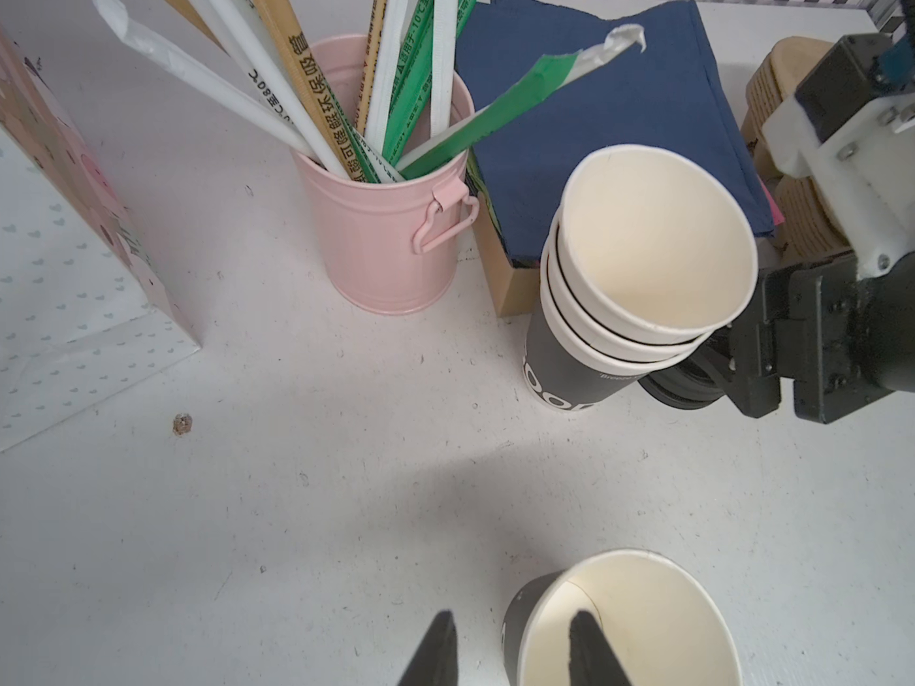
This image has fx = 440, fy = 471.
the cup at (654, 237) from gripper fingertips (centimetres) = 17.9
